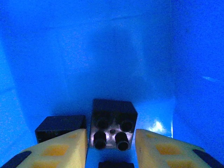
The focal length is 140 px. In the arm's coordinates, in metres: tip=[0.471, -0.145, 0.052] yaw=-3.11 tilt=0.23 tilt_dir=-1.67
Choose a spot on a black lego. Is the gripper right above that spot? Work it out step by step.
Black lego: at (112, 122)
Spot straight below the gripper: (110, 132)
Gap right in the image ≈ 0.001 m
Gap up in the image ≈ 0.008 m
Image right, in the arm's axes = (cos(yaw), sin(yaw)) = (cos(-3.11), sin(-3.11)) = (-1.000, -0.032)
Image up, in the arm's axes = (-sin(yaw), cos(yaw)) = (0.032, -1.000)
Move = gap right · image right + gap up · image up = 0.001 · (-1.000, -0.032) + 0.008 · (0.032, -1.000) = (-0.001, -0.008) m
New position = tip + move = (0.471, -0.145) + (-0.001, -0.008) = (0.470, -0.153) m
Distance to move = √((-0.001)² + (-0.008)²) = 0.008 m
Lined up (within 0.02 m)? 0.008 < 0.02, so yes
